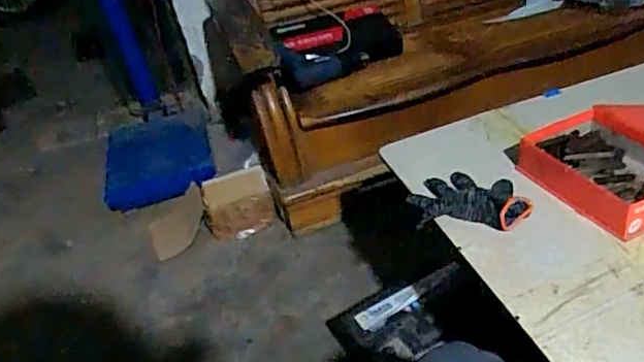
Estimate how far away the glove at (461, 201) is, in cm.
81.9
